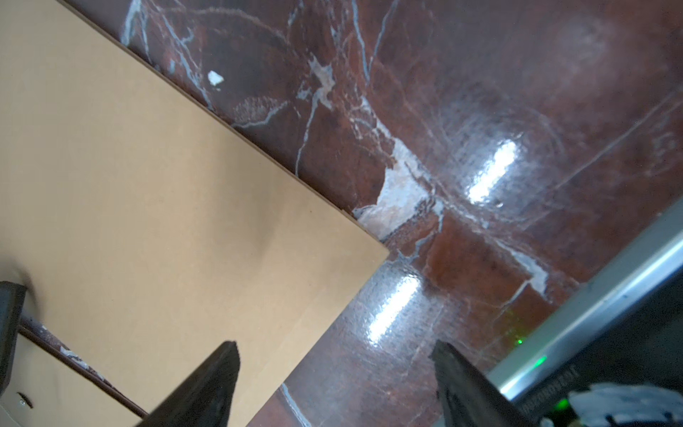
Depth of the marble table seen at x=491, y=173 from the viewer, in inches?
3.7

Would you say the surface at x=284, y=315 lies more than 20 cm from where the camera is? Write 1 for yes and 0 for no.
0

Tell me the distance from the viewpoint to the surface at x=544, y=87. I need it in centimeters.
8.2

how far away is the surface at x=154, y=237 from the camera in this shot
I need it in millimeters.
147

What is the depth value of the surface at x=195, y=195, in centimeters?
13.0

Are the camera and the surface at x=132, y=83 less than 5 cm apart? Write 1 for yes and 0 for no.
0

